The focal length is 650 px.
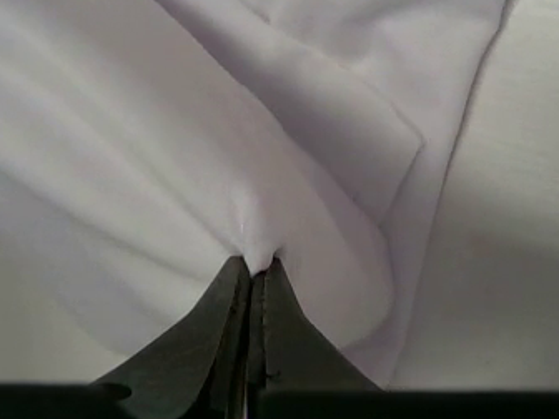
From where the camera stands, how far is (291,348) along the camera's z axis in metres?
0.092

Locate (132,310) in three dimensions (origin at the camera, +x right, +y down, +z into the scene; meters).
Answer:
(-0.045, 0.031, 0.201)

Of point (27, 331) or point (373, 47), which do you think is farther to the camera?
point (27, 331)

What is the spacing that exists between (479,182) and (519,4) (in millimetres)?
66

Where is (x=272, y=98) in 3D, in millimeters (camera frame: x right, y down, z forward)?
(-3, -45, 266)

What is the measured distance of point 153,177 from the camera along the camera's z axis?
0.181m

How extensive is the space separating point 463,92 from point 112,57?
12.6 centimetres

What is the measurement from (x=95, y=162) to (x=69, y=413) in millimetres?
165

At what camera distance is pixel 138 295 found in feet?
0.644

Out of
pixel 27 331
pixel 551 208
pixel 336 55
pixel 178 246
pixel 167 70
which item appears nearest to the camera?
pixel 178 246

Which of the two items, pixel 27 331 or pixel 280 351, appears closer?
pixel 280 351

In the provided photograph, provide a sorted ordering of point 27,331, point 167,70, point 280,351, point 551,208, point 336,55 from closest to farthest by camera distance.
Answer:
point 280,351 → point 167,70 → point 551,208 → point 336,55 → point 27,331

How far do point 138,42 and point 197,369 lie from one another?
0.153 metres

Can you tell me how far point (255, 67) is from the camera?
26.7cm

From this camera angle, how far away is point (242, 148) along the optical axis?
183 mm

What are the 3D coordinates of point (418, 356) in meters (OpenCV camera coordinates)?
(0.059, 0.063, 0.279)

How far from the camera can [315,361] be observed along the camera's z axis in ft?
0.286

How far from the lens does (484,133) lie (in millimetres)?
242

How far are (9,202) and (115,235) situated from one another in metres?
0.054

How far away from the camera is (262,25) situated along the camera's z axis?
0.266 m

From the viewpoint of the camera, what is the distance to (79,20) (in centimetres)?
20.9

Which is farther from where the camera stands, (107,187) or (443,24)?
(443,24)

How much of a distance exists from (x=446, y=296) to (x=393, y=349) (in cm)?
3.4
